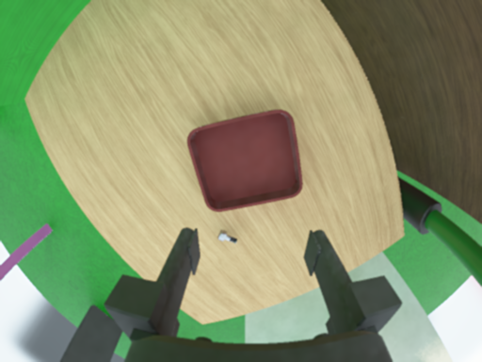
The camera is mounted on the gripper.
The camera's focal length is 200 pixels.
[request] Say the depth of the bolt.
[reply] Approximately 32.1cm.
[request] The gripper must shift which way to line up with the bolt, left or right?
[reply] Left.
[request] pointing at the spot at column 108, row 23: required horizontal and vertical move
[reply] Left: 23.5cm and up: 26.0cm.
